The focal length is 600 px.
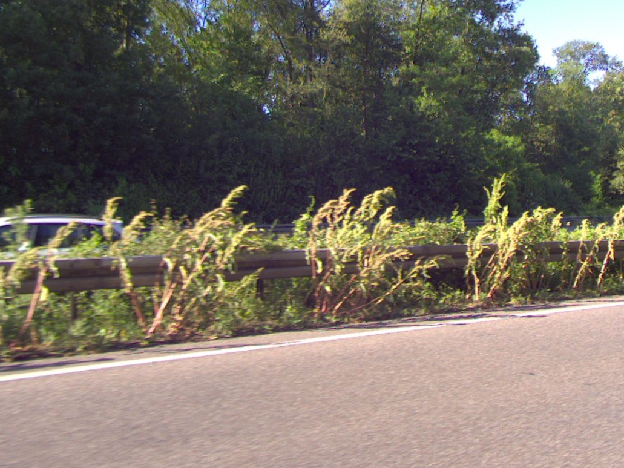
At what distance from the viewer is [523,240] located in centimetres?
837

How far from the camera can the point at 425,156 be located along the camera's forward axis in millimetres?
38671

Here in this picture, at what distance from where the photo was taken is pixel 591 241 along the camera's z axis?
916 cm

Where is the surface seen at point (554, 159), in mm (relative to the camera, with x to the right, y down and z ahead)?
(29769, -8791, 71346)

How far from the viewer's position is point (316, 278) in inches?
294

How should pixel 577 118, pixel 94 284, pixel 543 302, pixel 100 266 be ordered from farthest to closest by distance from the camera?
pixel 577 118 > pixel 543 302 > pixel 94 284 > pixel 100 266

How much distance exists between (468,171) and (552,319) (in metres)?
34.5

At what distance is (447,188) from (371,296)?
32.7 m

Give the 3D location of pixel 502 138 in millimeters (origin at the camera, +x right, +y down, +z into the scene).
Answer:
(13987, -6721, 42757)

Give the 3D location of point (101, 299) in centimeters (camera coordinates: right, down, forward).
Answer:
(-224, 67, 654)

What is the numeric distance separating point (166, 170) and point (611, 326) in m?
24.9

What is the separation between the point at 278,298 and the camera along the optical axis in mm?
6735

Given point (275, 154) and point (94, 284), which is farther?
point (275, 154)

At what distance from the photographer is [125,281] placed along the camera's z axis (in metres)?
6.87

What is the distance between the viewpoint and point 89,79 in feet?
81.9

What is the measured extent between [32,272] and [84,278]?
0.50 meters

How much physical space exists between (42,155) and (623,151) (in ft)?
174

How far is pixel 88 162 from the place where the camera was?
25.4 meters

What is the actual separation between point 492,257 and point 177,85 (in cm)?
2449

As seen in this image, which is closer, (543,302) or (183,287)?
(183,287)

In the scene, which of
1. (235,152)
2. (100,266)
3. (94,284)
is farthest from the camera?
(235,152)

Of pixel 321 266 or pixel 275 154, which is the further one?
pixel 275 154

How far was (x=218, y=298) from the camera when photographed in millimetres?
6707
